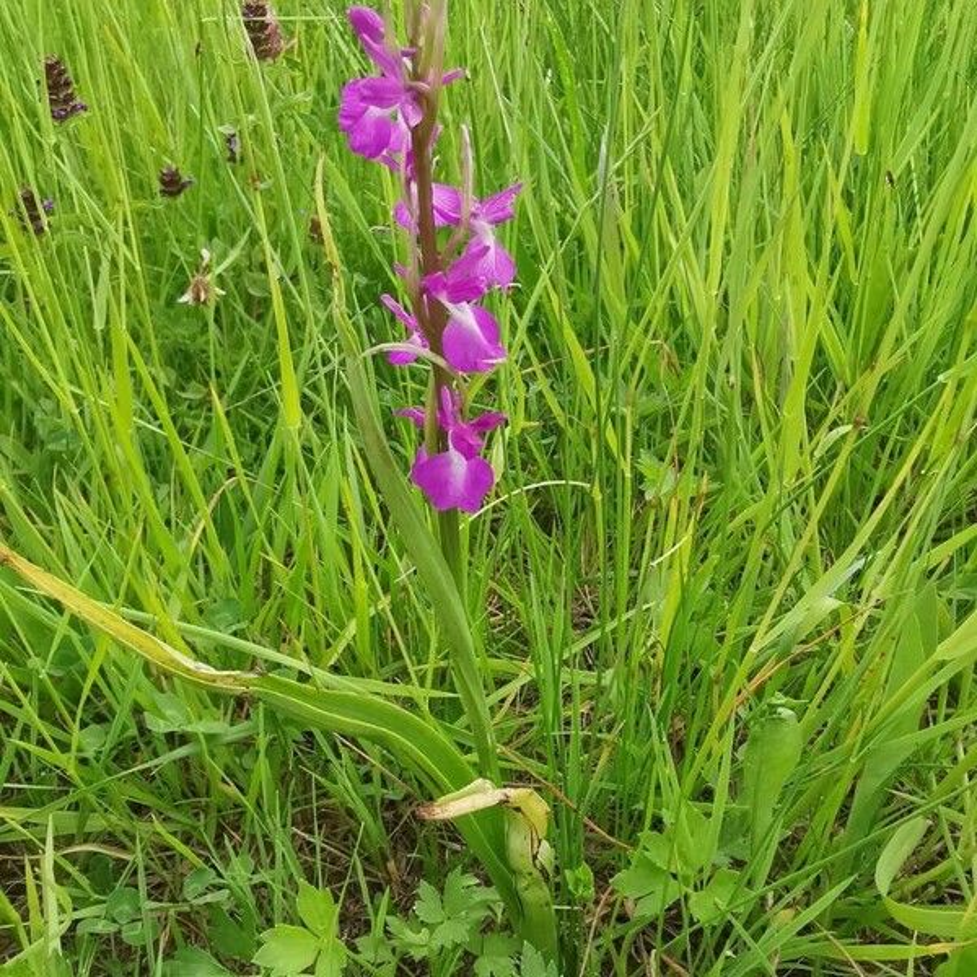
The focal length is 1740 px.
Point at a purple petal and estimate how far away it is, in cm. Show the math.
Position in the image: (453, 479)
Edges: (411, 469), (490, 489)
Apparent span = √((490 − 411)² + (489 − 469)²) = 81 px
True span ≈ 2.1 cm
Depth = focal length × true span ÷ apparent span = 1740 × 2.1 ÷ 81 = 45.1 cm
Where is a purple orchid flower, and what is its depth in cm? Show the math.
Position in the image: (378, 95)
Edges: (373, 10), (383, 157)
Apparent span = √((383 − 373)² + (157 − 10)²) = 147 px
True span ≈ 3.4 cm
Depth = focal length × true span ÷ apparent span = 1740 × 3.4 ÷ 147 = 40.2 cm
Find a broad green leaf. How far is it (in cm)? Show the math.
Position in the image: (769, 769)
Edges: (753, 850), (784, 709)
Apparent span = √((784 − 753)² + (850 − 709)²) = 144 px
True span ≈ 4.0 cm
Depth = focal length × true span ÷ apparent span = 1740 × 4.0 ÷ 144 = 48.3 cm
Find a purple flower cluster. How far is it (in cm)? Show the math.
Position in the image: (437, 264)
Edges: (373, 10), (476, 508)
Apparent span = √((476 − 373)² + (508 − 10)²) = 509 px
True span ≈ 12.3 cm
Depth = focal length × true span ÷ apparent span = 1740 × 12.3 ÷ 509 = 42.0 cm
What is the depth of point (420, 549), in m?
0.431
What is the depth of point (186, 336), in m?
0.716
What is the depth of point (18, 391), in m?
0.670
